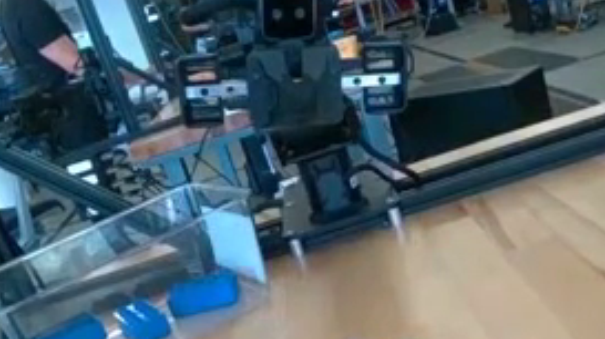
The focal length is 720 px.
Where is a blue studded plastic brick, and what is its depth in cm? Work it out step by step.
Position in the image: (204, 293)
Edges: (170, 303), (239, 285)
Span in the image = sqrt((239 - 170)**2 + (303 - 285)**2) = 71 px
Actual span ~ 6.8 cm
Distance from the camera = focal length * actual span / span in the image = 720 * 6.8 / 71 = 69.0 cm
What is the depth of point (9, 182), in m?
0.80
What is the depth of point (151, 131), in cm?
210.4
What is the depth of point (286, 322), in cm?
60.3
